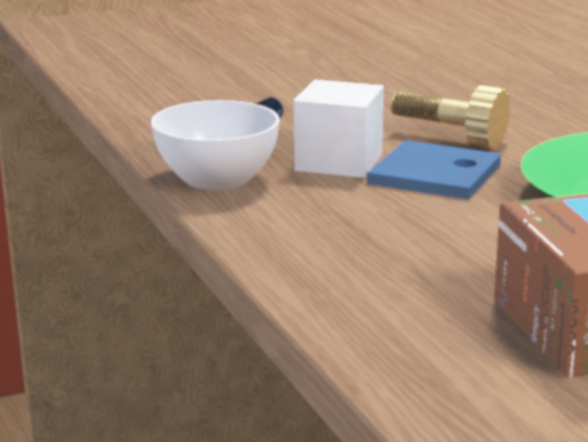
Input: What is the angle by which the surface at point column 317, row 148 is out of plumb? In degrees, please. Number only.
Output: 0
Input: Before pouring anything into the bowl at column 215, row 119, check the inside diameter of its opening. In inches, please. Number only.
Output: 3.5
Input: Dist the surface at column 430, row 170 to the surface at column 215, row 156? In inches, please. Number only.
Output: 6.3
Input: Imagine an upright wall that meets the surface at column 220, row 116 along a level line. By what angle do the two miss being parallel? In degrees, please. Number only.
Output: 12
